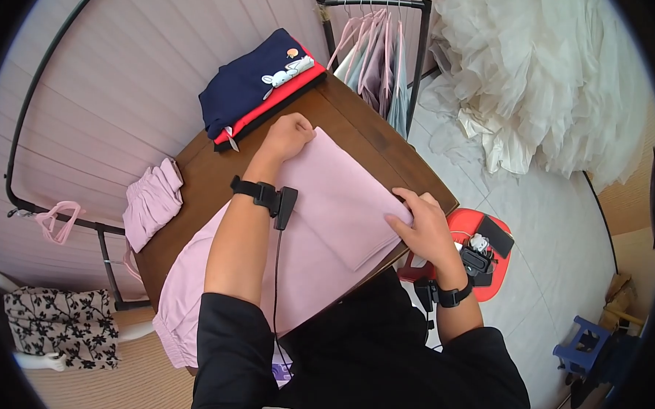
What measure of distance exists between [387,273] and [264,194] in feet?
1.379

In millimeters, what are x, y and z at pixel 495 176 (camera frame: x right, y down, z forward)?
(919, -145, 983)

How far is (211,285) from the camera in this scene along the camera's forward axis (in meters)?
0.248

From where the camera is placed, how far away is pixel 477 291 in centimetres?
58.3

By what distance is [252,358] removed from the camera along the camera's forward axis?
210mm

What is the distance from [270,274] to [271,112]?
0.338 m

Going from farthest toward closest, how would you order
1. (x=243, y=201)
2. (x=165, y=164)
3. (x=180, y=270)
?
(x=165, y=164)
(x=180, y=270)
(x=243, y=201)

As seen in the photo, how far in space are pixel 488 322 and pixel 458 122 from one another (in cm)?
115.4

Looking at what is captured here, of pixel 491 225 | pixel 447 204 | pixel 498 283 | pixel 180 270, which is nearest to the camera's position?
pixel 447 204

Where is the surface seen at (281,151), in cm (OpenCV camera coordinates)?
(-7.0, -8.1, 33.3)

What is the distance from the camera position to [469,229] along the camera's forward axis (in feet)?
2.060

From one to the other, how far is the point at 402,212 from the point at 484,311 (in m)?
1.102

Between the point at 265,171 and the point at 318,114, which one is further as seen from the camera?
the point at 318,114

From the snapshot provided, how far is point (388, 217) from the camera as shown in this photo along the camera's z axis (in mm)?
372

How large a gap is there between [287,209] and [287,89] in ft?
0.858

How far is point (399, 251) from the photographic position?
37.4 cm

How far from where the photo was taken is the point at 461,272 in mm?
295

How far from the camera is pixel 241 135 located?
0.465 m

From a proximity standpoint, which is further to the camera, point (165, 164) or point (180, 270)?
point (165, 164)

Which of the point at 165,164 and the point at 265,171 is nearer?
the point at 265,171

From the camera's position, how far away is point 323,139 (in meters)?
0.422

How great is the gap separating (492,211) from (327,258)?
3.666ft

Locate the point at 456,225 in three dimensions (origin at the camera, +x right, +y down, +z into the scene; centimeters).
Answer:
(41.3, 7.1, 64.2)
